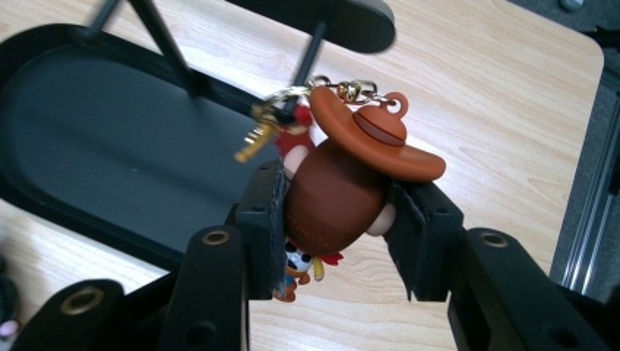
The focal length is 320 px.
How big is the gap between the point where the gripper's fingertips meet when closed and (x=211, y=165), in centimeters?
19.3

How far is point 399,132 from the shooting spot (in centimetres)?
7.9

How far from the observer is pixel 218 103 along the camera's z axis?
0.287 metres

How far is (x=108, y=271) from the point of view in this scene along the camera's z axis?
264 millimetres

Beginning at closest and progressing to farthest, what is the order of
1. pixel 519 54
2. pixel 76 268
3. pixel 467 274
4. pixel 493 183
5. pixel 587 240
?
pixel 467 274 → pixel 76 268 → pixel 493 183 → pixel 519 54 → pixel 587 240

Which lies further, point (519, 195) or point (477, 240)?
point (519, 195)

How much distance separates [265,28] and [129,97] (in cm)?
14.0

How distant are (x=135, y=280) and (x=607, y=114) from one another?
4.325 ft

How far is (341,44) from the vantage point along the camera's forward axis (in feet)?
0.406

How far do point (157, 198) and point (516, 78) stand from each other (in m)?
0.368

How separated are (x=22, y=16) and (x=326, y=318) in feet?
1.244

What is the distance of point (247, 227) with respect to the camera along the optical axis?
0.074 m

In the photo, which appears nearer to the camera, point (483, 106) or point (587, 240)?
point (483, 106)

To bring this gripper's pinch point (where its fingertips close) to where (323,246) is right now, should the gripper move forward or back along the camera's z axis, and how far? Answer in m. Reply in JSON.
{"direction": "back", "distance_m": 0.025}

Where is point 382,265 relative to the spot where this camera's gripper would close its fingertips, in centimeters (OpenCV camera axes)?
(5.7, 7.5, 17.3)

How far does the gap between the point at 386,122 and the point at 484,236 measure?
0.034 metres

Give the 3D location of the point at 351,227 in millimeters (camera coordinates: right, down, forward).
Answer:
(11, 14, 86)

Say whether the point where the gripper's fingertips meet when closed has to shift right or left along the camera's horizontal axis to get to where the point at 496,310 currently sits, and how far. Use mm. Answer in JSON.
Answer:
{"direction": "right", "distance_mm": 24}

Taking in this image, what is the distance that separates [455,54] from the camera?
0.321m

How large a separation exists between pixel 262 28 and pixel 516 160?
28.1cm

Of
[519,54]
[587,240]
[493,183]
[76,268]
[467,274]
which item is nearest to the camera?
[467,274]

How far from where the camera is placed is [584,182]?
947mm

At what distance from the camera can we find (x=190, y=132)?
0.924 feet

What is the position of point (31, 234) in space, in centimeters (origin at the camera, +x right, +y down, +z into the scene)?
(-23.1, 4.9, 26.2)

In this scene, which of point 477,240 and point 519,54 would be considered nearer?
point 477,240

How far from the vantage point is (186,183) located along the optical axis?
276 millimetres

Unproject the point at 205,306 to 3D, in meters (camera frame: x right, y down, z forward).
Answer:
(-0.017, 0.022, 0.052)
